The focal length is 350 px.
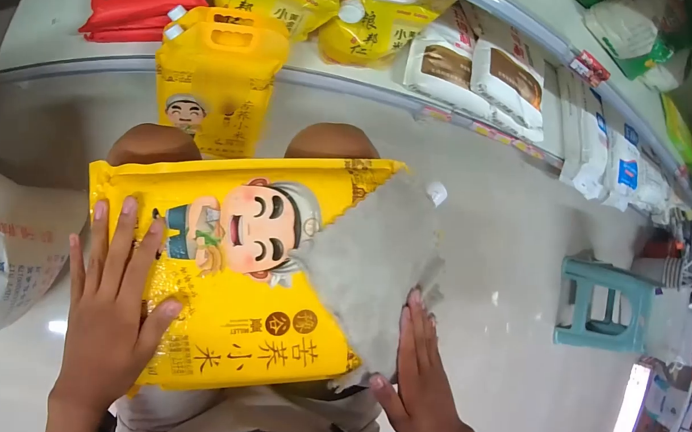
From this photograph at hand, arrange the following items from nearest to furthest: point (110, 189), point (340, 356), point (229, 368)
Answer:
point (110, 189)
point (229, 368)
point (340, 356)

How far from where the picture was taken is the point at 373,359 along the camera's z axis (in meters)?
0.344

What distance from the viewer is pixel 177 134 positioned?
13.21 inches

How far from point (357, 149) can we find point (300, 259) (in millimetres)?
156

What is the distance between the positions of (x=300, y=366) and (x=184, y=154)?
25.1 centimetres

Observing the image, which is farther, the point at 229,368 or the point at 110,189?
the point at 229,368

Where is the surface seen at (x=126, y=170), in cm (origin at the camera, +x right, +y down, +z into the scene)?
(-19.9, -5.0, 27.5)

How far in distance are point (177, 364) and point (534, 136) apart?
1120 mm

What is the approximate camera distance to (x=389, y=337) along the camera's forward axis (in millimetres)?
352

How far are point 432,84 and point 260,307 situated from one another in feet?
2.298

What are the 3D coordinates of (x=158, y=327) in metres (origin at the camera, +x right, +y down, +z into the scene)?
(-0.166, 0.095, 0.265)

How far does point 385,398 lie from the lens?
33.6cm

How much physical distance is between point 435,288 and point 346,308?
13.6cm

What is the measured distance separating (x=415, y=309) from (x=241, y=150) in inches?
23.57

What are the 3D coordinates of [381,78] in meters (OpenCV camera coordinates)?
(0.097, -0.354, 0.845)

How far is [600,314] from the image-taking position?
1452 mm

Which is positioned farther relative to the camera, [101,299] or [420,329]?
[420,329]

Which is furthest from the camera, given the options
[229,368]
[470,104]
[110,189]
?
[470,104]

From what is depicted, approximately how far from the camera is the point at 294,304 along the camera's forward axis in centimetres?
32.1

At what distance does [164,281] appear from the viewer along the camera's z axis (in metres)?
0.281

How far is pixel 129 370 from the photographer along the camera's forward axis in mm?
236

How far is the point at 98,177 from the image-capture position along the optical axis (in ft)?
0.883
